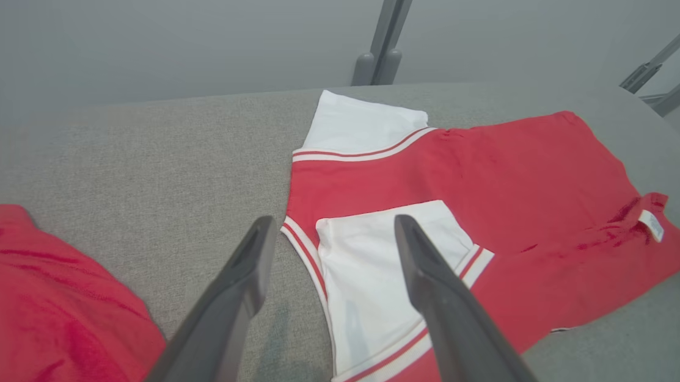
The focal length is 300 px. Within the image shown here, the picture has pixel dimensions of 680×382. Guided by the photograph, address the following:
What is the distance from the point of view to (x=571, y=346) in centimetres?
23.0

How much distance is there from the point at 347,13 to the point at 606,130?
1.505 feet

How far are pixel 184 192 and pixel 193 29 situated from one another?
381 millimetres

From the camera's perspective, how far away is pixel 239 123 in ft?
1.047

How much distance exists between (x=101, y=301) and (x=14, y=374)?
52 millimetres

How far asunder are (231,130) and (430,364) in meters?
0.271

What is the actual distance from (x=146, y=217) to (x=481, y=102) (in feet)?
1.334

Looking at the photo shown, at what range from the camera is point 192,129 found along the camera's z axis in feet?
0.998

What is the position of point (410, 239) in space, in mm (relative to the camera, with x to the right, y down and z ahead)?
(21, 15, 90)

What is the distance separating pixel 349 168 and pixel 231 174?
0.107m

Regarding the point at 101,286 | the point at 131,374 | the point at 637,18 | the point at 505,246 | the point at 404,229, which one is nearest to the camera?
the point at 404,229

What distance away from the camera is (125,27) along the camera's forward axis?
46.7 centimetres

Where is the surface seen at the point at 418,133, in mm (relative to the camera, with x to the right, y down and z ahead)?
(81, -60, 314)

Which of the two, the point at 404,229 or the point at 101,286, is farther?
the point at 101,286

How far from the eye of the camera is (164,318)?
0.651ft

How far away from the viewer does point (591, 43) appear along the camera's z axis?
802 mm

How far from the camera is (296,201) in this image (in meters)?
0.255

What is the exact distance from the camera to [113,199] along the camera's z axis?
0.800ft

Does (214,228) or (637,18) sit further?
(637,18)

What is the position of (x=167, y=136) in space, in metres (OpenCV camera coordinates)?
(-0.168, -0.054, 0.294)

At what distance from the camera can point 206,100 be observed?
13.40 inches

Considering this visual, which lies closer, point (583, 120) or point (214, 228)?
point (214, 228)

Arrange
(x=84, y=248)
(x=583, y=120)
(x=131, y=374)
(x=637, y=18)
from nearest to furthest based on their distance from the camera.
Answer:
1. (x=131, y=374)
2. (x=84, y=248)
3. (x=583, y=120)
4. (x=637, y=18)
